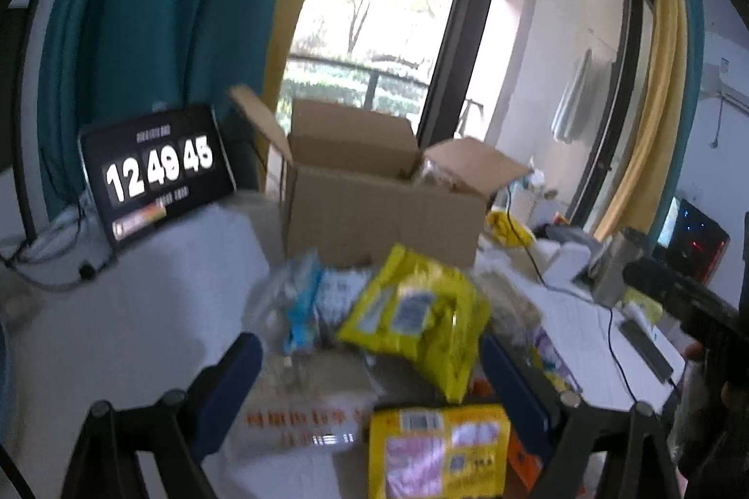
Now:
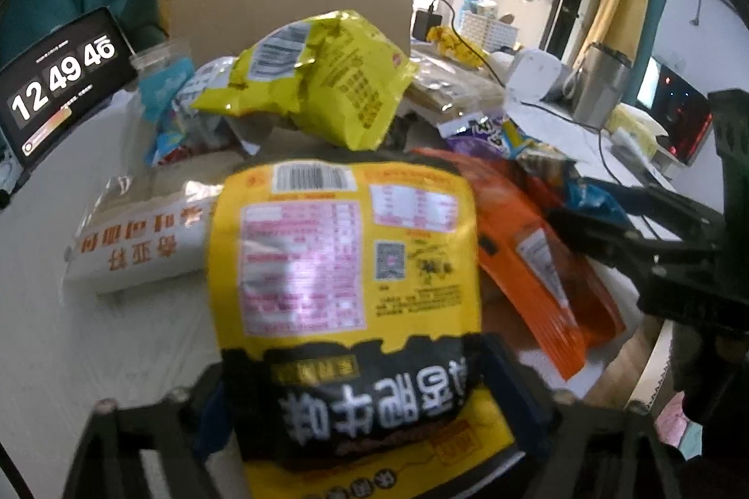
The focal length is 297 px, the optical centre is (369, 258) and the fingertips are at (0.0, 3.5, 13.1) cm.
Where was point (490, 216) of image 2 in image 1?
[517, 439]
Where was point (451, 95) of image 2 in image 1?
[506, 326]
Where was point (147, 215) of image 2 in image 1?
[305, 411]
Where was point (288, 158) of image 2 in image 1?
[406, 404]
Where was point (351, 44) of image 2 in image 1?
[460, 319]
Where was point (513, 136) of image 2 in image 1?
[538, 360]
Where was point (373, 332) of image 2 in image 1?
[444, 496]
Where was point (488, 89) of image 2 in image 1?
[531, 317]
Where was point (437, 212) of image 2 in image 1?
[486, 435]
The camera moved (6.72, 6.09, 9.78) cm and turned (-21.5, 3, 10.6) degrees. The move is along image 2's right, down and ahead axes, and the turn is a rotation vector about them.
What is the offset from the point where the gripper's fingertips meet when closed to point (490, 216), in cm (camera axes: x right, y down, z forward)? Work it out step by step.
In image 1: (517, 439)
Lens distortion: too large to triangulate
Estimated depth ≈ 12.3 cm
Right of the camera ≈ 5.4 cm
Down from the camera ≈ -1.9 cm
Offset = (right, down, depth) - fingertips = (5.4, -1.9, 12.3) - (0.0, 3.5, 13.1) = (5.4, -5.4, -0.8) cm
Between the fingers? no
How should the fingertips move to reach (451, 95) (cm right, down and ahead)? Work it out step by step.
In image 1: (506, 326)
Lens distortion: too large to triangulate
Estimated depth ≈ 19.9 cm
Right of the camera ≈ 6.4 cm
Down from the camera ≈ -12.6 cm
Offset = (right, down, depth) - fingertips = (6.4, -12.6, 19.9) - (0.0, 3.5, 13.1) = (6.4, -16.1, 6.8) cm
Between the fingers? no
